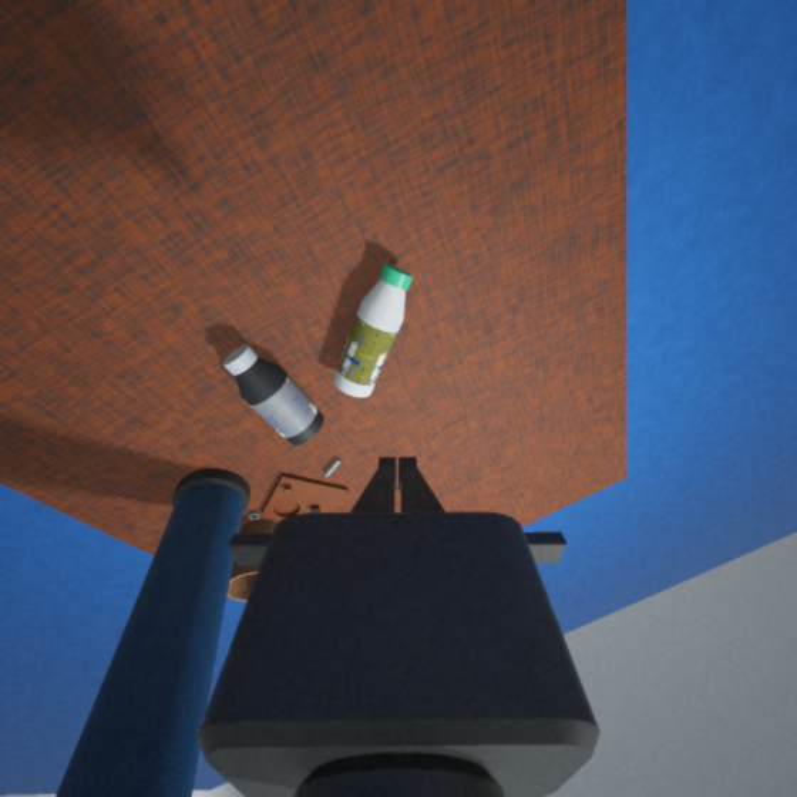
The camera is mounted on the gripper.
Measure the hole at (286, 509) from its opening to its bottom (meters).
0.008m.
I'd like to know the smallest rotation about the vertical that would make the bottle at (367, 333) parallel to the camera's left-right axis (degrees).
66 degrees.
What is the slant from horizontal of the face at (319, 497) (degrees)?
1 degree.
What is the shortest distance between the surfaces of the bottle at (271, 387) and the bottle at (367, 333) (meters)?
0.036m.
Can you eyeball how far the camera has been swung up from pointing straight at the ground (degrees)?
37 degrees.
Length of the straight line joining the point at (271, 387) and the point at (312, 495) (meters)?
0.216m.
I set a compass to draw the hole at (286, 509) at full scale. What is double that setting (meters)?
0.038m.
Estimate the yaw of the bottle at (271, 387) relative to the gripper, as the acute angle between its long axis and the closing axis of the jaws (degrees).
64 degrees.
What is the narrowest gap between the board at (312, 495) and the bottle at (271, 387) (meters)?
0.084m.
